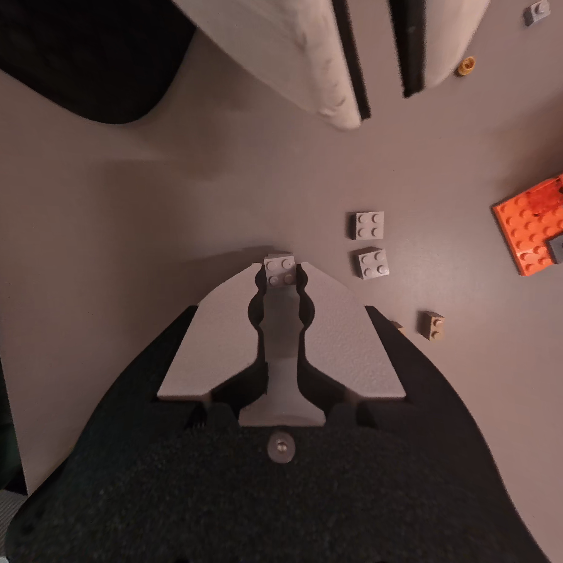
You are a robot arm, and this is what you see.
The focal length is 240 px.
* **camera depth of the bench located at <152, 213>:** 6.2 in
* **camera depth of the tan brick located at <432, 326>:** 5.9 in
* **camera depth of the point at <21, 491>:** 10.0 in
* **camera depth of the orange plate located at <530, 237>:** 5.6 in
